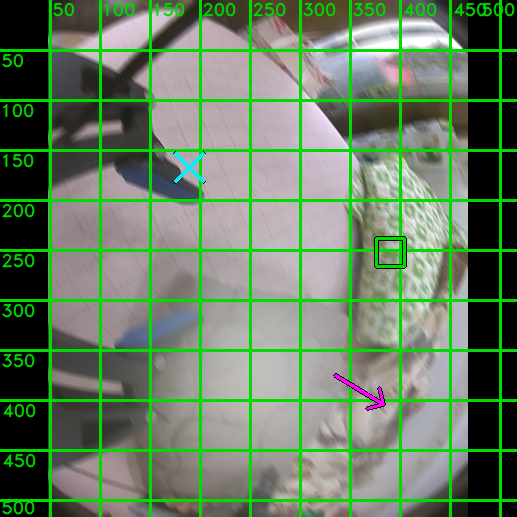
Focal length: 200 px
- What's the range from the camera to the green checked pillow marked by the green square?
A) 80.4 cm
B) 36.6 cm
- B)
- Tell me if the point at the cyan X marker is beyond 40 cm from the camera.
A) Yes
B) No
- B)
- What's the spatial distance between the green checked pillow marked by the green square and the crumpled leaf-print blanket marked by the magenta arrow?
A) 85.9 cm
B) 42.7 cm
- B)
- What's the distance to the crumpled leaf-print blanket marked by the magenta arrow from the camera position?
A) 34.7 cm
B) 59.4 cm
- A)
